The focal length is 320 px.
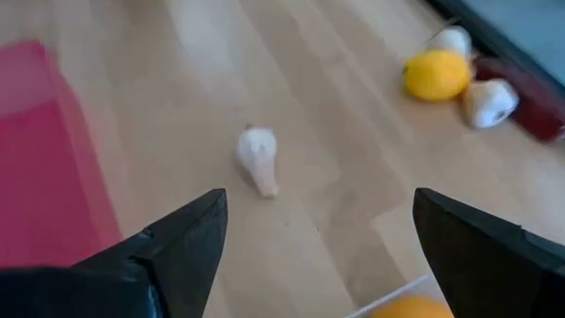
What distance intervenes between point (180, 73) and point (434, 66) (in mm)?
281

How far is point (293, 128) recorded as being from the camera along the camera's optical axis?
335mm

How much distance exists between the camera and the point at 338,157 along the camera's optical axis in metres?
0.32

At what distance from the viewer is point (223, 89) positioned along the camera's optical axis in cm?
36.1

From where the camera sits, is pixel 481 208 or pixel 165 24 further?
pixel 165 24

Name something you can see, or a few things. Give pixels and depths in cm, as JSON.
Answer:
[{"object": "garlic bulb", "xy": [258, 159], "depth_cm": 28.4}]

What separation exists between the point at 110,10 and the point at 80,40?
0.06 meters

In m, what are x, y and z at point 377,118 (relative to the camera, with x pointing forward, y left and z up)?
(0.343, -0.104, 0.044)

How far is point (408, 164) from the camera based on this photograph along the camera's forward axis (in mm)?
315

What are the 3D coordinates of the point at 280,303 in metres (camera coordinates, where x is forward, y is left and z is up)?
(0.255, 0.001, -0.116)

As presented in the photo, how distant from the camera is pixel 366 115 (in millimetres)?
344

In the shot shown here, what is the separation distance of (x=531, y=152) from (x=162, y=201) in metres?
0.37

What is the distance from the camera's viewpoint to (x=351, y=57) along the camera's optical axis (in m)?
0.39

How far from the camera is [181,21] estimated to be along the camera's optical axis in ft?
1.37

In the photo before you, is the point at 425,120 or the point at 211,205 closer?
the point at 211,205

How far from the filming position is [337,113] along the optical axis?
0.35 meters

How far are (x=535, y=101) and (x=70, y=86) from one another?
19.81 inches

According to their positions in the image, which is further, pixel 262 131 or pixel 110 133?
pixel 110 133
